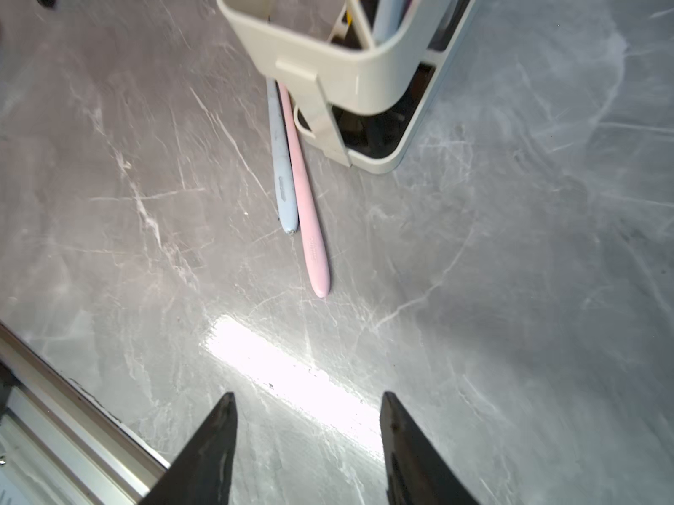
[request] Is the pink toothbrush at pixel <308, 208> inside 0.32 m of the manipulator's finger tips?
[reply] yep
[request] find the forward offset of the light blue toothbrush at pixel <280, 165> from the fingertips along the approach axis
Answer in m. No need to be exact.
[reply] ~0.16 m
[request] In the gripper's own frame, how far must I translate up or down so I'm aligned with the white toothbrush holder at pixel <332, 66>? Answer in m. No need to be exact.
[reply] 0.10 m up
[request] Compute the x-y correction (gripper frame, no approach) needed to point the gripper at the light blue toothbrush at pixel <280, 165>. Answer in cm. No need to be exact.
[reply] 2 cm to the left, then 4 cm up
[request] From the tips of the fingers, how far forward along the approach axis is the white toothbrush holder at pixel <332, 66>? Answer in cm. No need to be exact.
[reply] ~6 cm
